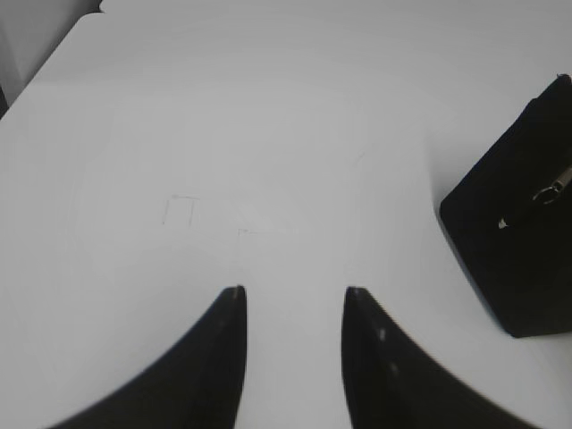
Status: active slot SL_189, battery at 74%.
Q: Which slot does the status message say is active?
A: The active slot is SL_189.
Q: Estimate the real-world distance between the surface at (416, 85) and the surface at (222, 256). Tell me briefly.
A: Just about 331mm.
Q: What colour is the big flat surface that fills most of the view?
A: The big flat surface is white.
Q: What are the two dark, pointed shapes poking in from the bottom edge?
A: Gripper fingers
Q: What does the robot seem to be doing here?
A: Unclear; the gripper is just hovering over a surface
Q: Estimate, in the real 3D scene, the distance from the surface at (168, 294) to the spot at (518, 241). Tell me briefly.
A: That's roughly 246mm.
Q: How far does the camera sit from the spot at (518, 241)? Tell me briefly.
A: 303mm.
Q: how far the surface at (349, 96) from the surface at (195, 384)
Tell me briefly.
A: roughly 456mm
